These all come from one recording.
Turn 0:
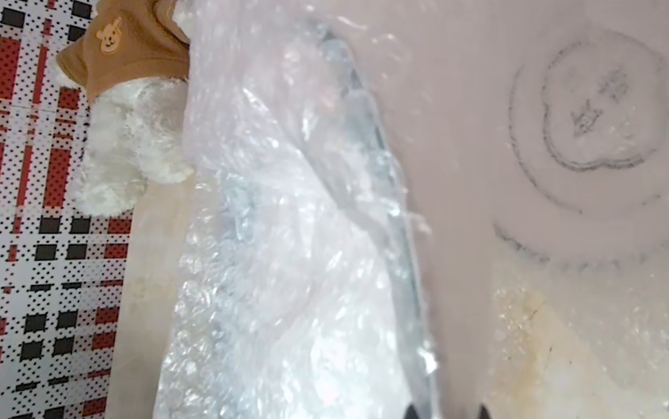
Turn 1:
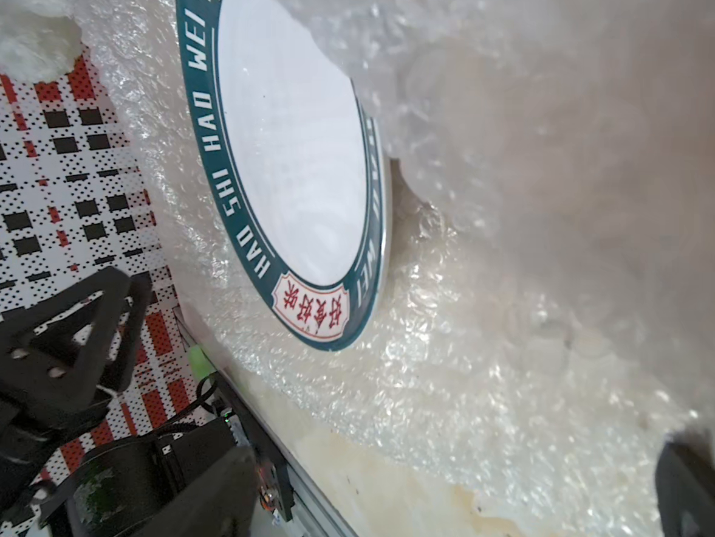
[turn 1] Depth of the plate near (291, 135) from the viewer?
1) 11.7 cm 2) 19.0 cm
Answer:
2)
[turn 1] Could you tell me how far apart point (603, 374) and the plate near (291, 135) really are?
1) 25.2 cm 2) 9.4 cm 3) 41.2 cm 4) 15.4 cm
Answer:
4)
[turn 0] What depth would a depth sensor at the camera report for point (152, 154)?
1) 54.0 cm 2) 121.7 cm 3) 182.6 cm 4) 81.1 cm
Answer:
1)
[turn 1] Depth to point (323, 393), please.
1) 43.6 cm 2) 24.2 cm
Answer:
2)
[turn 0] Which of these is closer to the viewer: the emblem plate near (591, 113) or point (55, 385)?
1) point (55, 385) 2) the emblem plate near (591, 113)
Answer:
2)
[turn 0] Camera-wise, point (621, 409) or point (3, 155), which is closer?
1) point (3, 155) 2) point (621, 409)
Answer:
2)
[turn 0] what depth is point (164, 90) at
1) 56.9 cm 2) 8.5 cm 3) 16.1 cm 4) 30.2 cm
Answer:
1)
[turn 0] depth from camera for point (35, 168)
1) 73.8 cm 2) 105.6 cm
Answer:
1)
